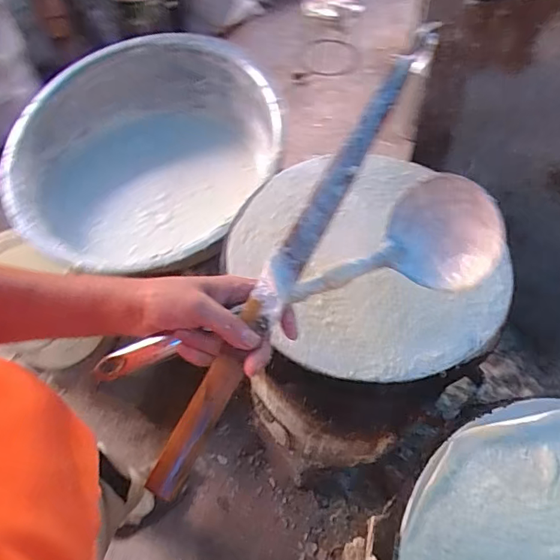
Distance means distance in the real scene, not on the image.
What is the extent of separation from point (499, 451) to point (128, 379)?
986 millimetres

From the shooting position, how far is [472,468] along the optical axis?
0.489 m

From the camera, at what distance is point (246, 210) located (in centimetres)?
70.7

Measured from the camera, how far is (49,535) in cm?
30.4

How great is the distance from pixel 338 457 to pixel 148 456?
0.656 m

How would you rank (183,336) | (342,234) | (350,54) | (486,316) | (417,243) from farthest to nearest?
1. (350,54)
2. (342,234)
3. (486,316)
4. (417,243)
5. (183,336)

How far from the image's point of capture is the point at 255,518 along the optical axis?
1238mm

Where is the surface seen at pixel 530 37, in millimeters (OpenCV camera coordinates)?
(399, -387, 762)

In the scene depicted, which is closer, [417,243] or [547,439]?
[417,243]

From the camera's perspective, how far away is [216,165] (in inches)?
44.47

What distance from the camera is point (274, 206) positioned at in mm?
707

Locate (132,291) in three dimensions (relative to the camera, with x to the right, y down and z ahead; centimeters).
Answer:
(-12.0, 0.9, 38.7)

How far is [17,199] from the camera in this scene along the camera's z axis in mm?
900

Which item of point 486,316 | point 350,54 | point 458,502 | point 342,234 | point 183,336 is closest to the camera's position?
point 183,336

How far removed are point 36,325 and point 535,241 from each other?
1092 millimetres

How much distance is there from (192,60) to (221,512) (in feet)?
3.626

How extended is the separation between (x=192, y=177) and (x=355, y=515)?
0.947 m

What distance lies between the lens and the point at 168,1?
1.205 meters

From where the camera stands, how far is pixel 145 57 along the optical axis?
1.054m

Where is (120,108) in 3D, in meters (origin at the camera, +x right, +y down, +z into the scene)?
(-0.369, -0.395, 1.104)

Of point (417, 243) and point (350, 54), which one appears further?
point (350, 54)

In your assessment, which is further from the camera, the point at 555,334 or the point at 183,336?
the point at 555,334

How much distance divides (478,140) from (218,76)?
1.863 ft
